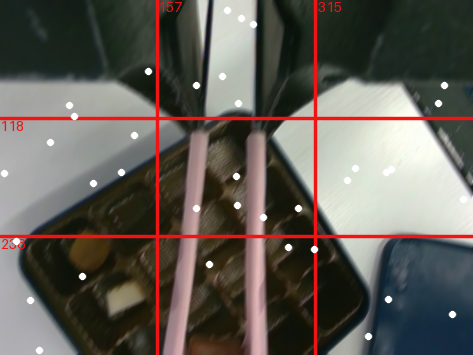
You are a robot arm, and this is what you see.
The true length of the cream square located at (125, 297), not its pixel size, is 2.5 centimetres.
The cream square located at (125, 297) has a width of 1.7 centimetres.
